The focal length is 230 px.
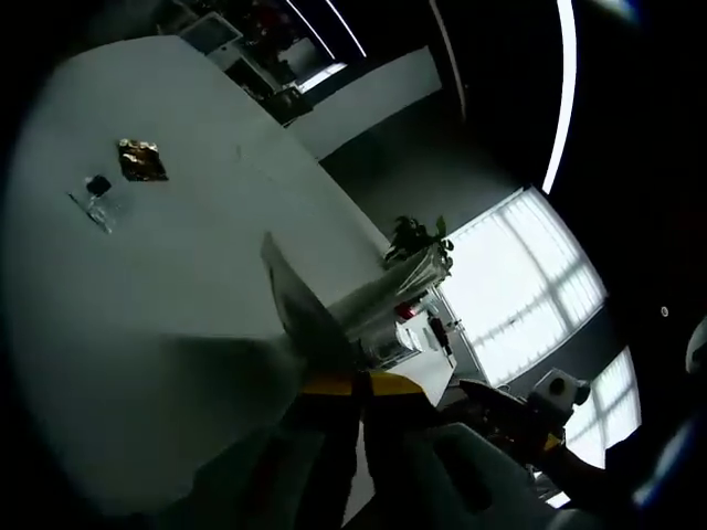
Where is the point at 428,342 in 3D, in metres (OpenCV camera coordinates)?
(0.328, 0.363, 1.009)

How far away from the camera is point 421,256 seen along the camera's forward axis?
0.198 meters

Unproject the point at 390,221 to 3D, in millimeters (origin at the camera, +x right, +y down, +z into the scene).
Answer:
(414, -550, 2890)

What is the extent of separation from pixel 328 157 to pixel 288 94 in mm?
1856

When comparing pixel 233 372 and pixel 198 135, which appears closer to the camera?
pixel 233 372

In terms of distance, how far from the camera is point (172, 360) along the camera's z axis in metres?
0.117

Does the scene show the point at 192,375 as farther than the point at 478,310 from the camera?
No

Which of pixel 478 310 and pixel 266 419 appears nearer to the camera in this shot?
pixel 266 419

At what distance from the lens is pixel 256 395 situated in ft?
0.542

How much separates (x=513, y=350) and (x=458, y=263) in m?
1.153

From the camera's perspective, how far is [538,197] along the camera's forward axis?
7.077ft

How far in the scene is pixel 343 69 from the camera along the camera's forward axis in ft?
7.548

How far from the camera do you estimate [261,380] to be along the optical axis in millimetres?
181

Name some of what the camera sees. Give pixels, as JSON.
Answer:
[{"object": "clear sachet", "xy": [97, 199]}, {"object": "small brown packet", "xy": [140, 160]}]

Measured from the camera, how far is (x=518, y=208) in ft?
7.445

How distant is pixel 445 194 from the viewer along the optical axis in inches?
105.25

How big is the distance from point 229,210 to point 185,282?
145 millimetres

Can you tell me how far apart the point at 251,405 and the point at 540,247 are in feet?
9.405
